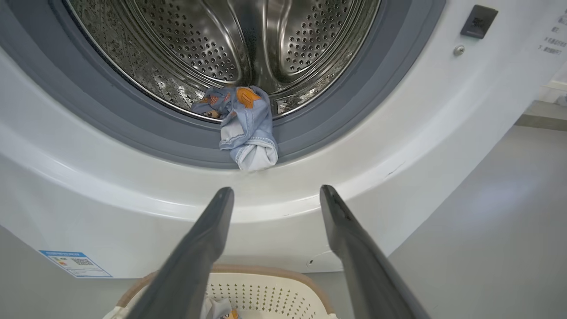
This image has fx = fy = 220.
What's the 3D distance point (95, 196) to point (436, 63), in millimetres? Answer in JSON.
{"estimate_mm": 346}

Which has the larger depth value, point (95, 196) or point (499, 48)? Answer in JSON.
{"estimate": "point (95, 196)"}

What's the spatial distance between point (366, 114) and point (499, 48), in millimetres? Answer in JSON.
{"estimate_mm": 114}

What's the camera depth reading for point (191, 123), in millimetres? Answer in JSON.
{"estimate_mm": 247}

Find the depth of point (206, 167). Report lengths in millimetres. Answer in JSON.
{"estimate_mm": 231}

